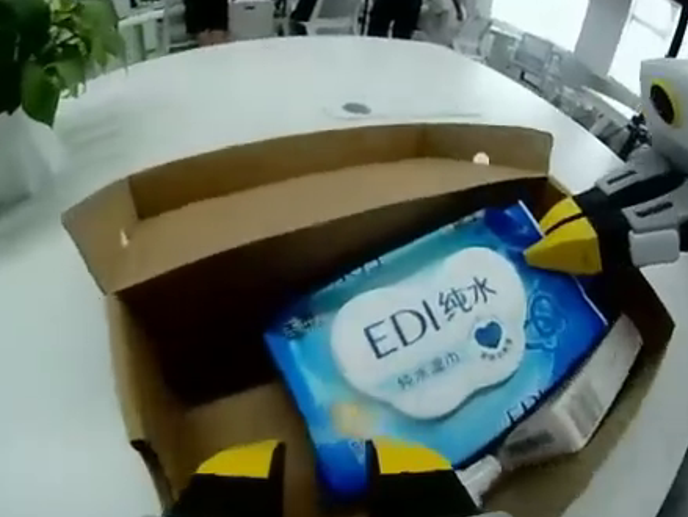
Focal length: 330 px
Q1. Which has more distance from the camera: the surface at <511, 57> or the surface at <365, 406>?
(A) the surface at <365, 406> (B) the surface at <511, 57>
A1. (B) the surface at <511, 57>

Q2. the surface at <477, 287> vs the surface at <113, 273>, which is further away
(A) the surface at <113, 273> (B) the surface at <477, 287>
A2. (B) the surface at <477, 287>

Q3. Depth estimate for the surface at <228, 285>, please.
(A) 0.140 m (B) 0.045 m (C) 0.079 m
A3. (A) 0.140 m

